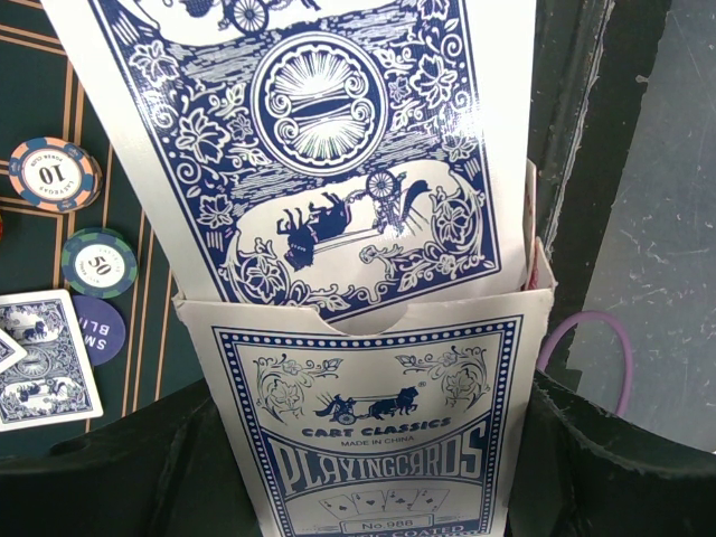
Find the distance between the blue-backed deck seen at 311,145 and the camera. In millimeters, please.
79
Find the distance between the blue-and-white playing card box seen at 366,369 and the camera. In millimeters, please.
86
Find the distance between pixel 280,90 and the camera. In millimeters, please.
75
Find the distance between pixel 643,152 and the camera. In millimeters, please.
352
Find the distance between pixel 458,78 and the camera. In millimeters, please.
77
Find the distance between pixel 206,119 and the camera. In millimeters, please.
76
